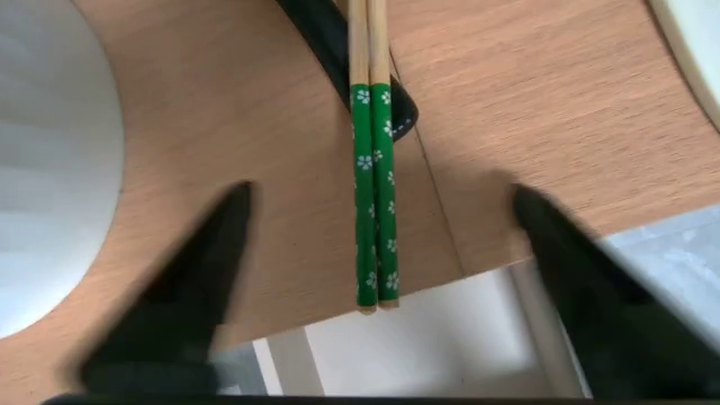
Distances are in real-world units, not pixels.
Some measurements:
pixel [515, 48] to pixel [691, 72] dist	6.5 cm
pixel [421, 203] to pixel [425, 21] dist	7.8 cm
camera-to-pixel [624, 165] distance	14.6 cm
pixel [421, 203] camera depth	15.2 cm
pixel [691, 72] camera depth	14.1 cm
